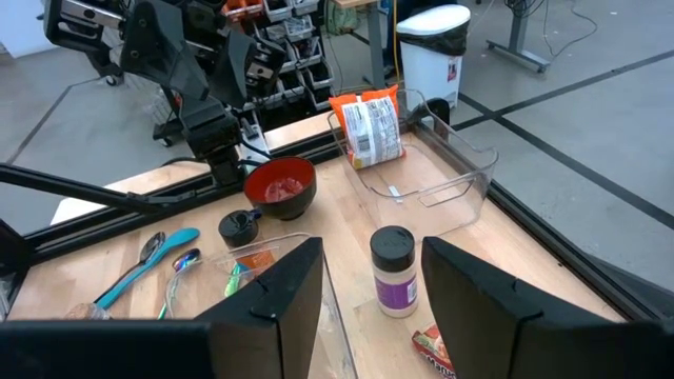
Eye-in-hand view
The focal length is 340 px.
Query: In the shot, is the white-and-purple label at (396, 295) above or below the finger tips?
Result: below
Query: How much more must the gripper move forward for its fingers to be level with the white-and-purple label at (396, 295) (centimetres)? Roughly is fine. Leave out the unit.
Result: 21
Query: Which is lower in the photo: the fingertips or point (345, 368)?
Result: point (345, 368)
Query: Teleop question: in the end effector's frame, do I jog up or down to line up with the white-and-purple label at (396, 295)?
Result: down
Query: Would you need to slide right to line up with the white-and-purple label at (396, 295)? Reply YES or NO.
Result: YES
